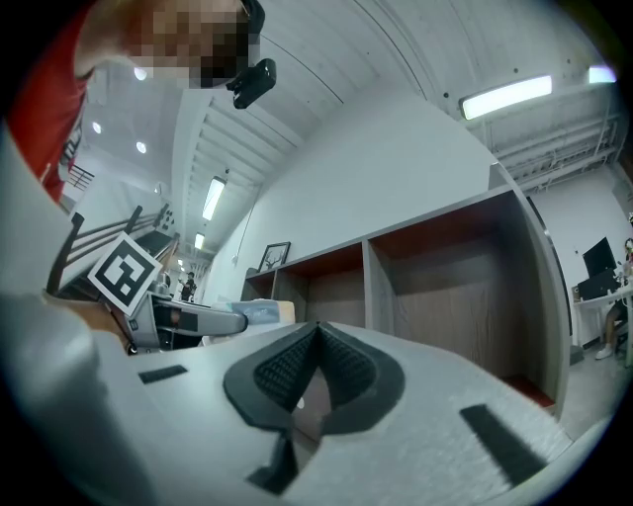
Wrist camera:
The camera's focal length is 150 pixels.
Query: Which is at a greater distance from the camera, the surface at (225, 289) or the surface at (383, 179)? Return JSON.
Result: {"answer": "surface at (225, 289)"}
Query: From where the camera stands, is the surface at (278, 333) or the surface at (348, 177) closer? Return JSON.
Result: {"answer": "surface at (278, 333)"}
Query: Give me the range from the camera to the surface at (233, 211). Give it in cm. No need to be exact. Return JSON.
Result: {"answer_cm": 280}
